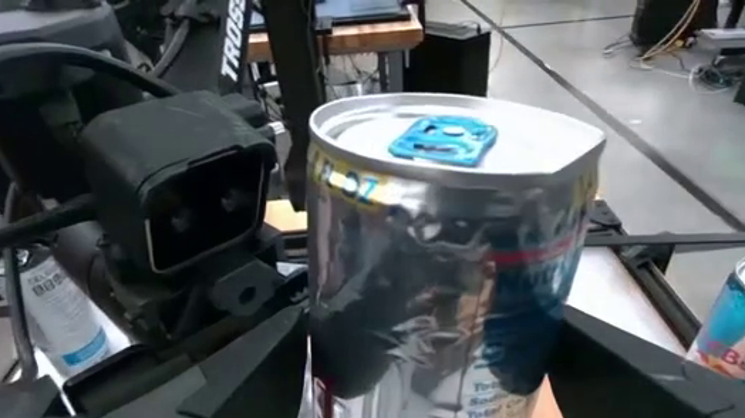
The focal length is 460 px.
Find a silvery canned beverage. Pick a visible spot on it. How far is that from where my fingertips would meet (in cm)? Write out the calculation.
Where the fingertips would meet: pixel (421, 333), depth: about 10.9 cm
Silvery canned beverage: pixel (454, 177), depth: about 6.8 cm
Ahead = object depth - fingertip depth = 6.8 - 10.9 = -4.1 cm
Right of the fingertips: about 0.1 cm
Down from the fingertips: about -3.0 cm
Distance = sqrt(ahead^2 + right^2 + down^2) = sqrt((-4.1)^2 + 0.1^2 + (-3.0)^2) = 5.1 cm
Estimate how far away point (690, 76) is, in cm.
328.6
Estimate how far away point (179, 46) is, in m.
0.28
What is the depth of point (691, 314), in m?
0.48
